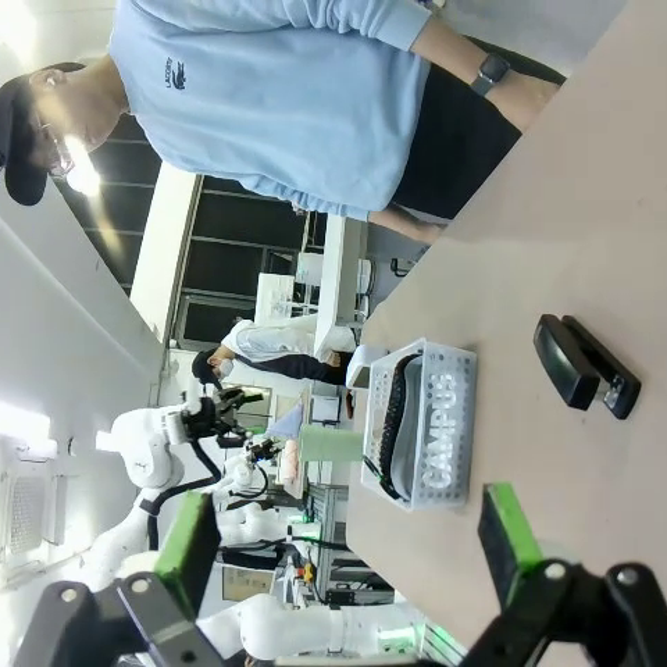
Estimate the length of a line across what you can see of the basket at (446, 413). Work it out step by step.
Physical size ~ 20.3 cm
Edge pixels: (412, 509), (426, 340)
Size in pixels = sqrt((426 - 412)**2 + (509 - 340)**2) = 170 px
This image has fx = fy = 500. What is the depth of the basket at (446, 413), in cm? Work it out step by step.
Distance = focal length * physical size / size in pixels = 500 * 20.3 / 170 = 59.7 cm
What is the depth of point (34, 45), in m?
2.64
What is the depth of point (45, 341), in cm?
299.0
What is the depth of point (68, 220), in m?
3.14
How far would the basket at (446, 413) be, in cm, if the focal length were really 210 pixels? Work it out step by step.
Distance = focal length * physical size / size in pixels = 210 * 20.3 / 170 = 25.1 cm
